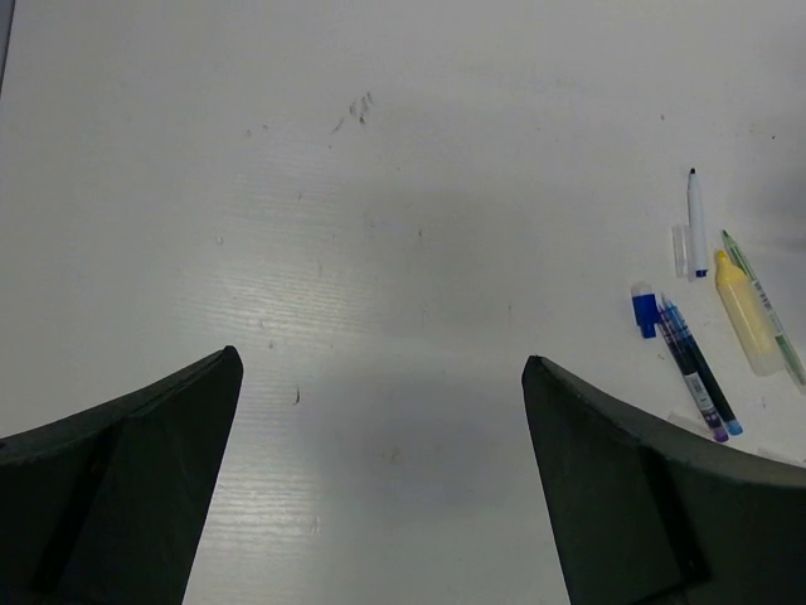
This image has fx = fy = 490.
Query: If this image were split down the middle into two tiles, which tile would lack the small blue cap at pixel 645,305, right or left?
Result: left
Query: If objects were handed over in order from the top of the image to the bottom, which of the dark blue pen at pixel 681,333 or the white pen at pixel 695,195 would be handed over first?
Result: the white pen
